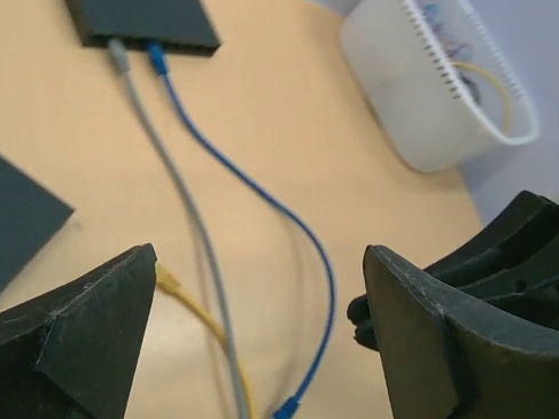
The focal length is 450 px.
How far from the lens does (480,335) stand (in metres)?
0.073

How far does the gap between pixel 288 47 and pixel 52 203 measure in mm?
437

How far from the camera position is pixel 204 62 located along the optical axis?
514 millimetres

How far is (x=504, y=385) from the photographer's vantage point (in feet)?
0.201

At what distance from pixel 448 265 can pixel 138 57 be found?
36.7cm

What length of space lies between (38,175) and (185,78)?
7.92 inches

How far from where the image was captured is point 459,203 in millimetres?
770

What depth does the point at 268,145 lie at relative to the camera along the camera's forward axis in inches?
20.52

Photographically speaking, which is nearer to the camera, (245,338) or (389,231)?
(245,338)

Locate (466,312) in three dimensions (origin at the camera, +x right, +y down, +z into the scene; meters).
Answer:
(0.037, 0.020, 0.088)

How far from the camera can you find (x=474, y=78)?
0.819 metres

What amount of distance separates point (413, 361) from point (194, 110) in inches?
16.25

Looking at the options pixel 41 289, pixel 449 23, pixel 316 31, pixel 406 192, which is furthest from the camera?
pixel 449 23

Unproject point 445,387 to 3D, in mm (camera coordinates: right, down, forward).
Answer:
(31, 33, 83)

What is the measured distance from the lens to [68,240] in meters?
0.334

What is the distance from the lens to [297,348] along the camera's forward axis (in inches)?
16.71

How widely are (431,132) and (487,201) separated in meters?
0.270

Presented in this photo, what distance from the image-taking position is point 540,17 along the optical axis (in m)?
0.759

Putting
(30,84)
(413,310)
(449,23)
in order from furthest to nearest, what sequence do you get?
(449,23)
(30,84)
(413,310)

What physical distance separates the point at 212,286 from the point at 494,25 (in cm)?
73.7

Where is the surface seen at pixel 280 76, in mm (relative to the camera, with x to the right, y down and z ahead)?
(1, -178, 598)
